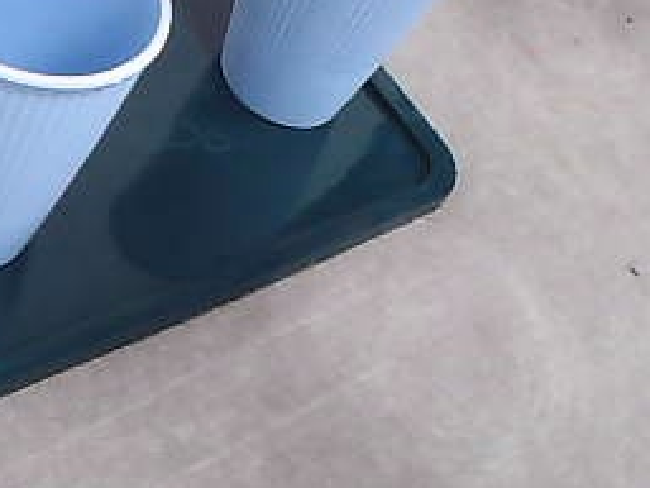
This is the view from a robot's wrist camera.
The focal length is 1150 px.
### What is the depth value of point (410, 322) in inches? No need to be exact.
18

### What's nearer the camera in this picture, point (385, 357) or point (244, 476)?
point (244, 476)

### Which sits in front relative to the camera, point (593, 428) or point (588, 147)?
point (593, 428)

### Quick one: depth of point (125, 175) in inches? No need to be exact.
17

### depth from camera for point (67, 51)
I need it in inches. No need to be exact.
15

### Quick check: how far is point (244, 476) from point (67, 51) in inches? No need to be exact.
6

